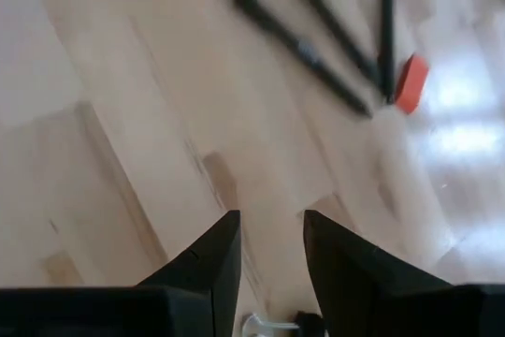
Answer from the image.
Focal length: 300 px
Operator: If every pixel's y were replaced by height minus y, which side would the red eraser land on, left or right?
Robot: right
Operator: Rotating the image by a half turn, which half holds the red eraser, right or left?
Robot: left
